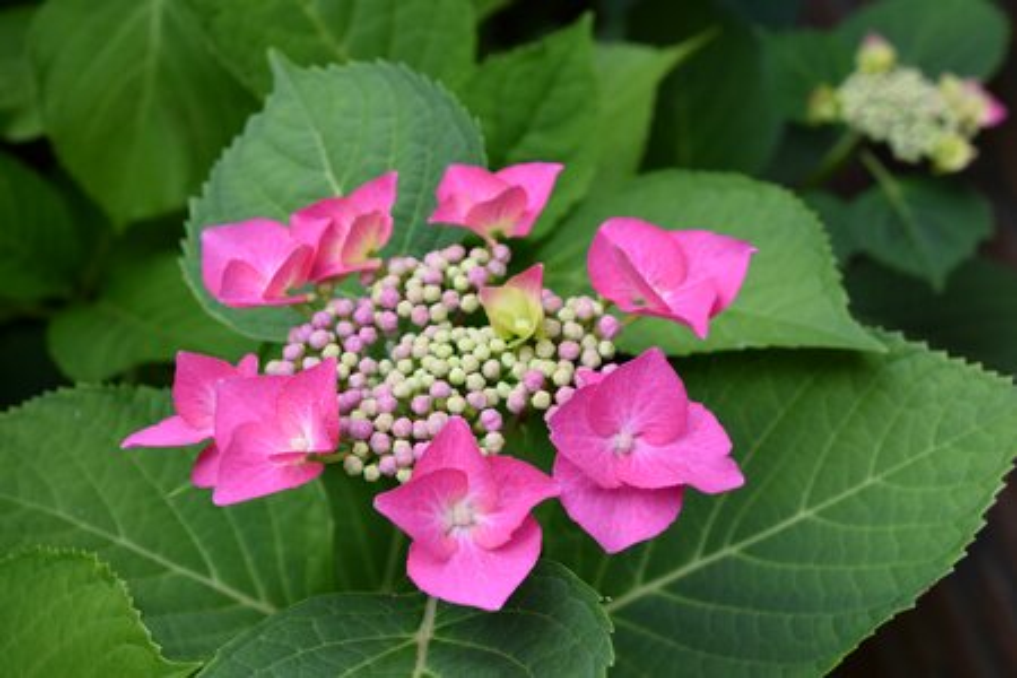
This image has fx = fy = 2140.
The camera is separated from the pink four-petaled floret located at (636, 453) by 0.393 m.
The larger object between the flower bud cluster located at (439, 358) and the pink petal located at (477, 570) turns out to be the flower bud cluster.
The estimated width of the pink four-petaled floret located at (636, 453) is 0.035 m.
